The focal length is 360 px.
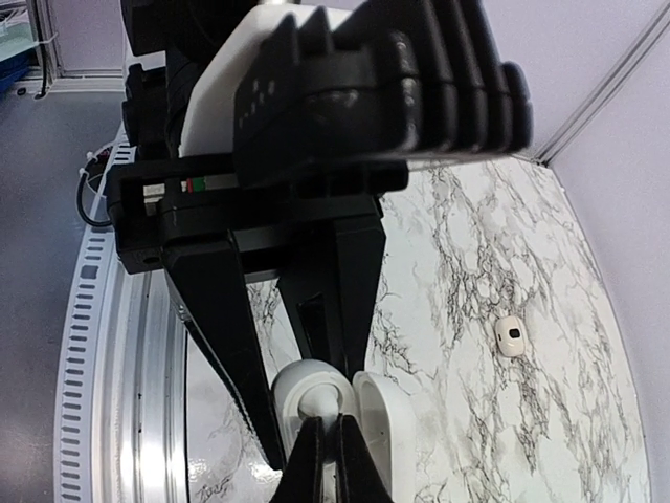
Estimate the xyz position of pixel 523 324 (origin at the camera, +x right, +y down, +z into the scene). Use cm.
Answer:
(27.4, 10.4, 44.3)

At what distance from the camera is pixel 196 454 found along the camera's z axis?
0.871ft

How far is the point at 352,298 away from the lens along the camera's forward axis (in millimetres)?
113

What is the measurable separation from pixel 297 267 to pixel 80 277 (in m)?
0.299

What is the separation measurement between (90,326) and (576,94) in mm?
905

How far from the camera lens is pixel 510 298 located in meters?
0.458

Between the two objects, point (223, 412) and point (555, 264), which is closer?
point (223, 412)

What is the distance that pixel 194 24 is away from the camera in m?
0.111

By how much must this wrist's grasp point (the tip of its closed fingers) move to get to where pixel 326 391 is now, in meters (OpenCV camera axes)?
(-0.001, -0.010, 0.006)

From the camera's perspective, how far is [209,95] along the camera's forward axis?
0.074 meters

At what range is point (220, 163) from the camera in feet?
0.339

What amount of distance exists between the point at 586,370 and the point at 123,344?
2.024 feet

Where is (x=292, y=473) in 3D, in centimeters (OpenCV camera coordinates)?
(-0.7, 4.7, 6.5)

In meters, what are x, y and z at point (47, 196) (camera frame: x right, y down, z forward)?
(-0.334, -0.063, 0.340)

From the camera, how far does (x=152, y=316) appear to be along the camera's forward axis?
1.039 feet

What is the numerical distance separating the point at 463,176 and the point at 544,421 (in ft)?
1.301

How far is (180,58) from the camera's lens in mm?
139

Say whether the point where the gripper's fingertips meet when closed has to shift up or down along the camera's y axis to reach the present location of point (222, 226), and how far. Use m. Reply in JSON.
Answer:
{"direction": "up", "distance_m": 0.058}

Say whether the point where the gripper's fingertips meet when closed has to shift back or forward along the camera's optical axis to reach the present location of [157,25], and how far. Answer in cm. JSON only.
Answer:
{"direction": "forward", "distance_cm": 5.8}

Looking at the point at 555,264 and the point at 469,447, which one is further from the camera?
the point at 555,264

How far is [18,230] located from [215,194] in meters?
0.383

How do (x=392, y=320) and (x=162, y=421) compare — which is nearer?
(x=162, y=421)

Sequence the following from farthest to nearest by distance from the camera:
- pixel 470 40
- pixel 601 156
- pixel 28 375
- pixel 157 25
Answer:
pixel 601 156 → pixel 28 375 → pixel 157 25 → pixel 470 40

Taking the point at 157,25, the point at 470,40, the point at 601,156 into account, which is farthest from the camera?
the point at 601,156

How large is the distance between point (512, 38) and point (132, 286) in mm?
665

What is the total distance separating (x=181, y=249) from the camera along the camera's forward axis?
0.093 metres

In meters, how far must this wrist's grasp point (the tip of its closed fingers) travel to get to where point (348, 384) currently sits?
0.016
